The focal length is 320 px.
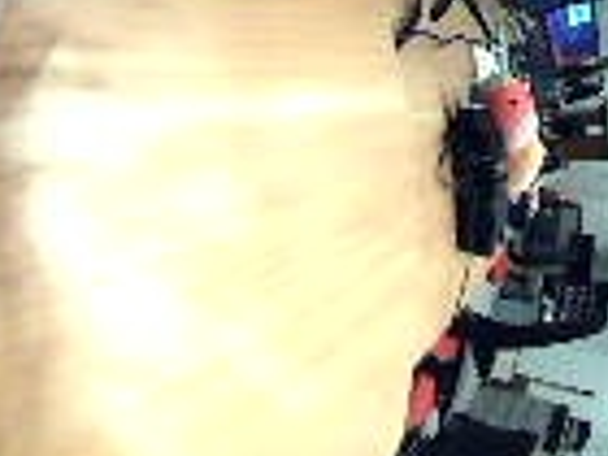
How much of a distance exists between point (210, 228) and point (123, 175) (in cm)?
3.7

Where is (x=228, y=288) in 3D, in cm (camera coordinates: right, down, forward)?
(-2.8, 2.4, 12.2)

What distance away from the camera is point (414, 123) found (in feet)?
1.10

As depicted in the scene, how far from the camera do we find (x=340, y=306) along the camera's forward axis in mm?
179

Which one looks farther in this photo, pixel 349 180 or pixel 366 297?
pixel 366 297

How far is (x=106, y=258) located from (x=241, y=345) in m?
0.07

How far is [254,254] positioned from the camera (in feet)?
0.43

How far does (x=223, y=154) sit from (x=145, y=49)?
47mm

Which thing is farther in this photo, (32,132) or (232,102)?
(232,102)

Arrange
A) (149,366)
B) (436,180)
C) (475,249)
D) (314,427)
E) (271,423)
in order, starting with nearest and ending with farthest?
(149,366)
(271,423)
(314,427)
(436,180)
(475,249)

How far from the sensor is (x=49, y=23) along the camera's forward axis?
2.50 inches

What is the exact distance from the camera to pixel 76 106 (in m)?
0.07

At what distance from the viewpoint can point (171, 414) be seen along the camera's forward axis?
0.355 ft

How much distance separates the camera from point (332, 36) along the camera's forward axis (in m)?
0.16

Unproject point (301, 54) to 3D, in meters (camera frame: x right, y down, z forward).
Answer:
(0.003, -0.081, 0.143)

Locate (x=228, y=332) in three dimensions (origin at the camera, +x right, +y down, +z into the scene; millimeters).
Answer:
(-28, 42, 124)

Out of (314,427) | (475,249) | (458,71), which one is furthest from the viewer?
(458,71)

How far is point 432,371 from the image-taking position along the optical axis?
2.885ft

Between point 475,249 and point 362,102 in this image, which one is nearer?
point 362,102

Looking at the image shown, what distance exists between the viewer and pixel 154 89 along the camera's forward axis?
0.09 m

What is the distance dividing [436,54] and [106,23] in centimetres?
43.2

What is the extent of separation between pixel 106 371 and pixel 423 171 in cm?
34.7

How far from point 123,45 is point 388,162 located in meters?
0.17
